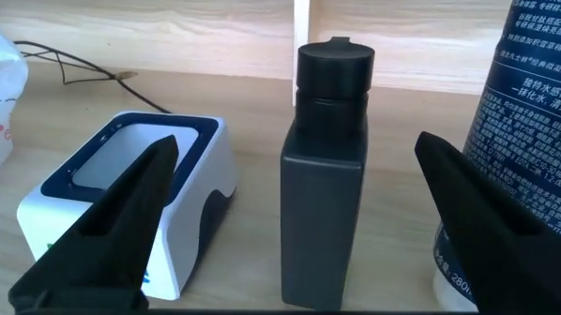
Query: what is distance of the spot at pixel [138, 192] to the camera
(A) 8.7 centimetres
(B) 3.2 centimetres
(C) 5.3 centimetres
(D) 14.5 centimetres
Result: A
Query: I'd like the distance from the camera to the spot at pixel [57, 6].
(A) 51.9 centimetres
(B) 78.2 centimetres
Result: A
Query: From where the camera sits, does the spot at pixel [362, 109] lie nearer than the spot at pixel [228, 15]?
(A) No
(B) Yes
Result: B
Query: What distance separates the spot at pixel [225, 284] from the camera?
(A) 29.4 centimetres
(B) 18.4 centimetres
(C) 47.1 centimetres
Result: B
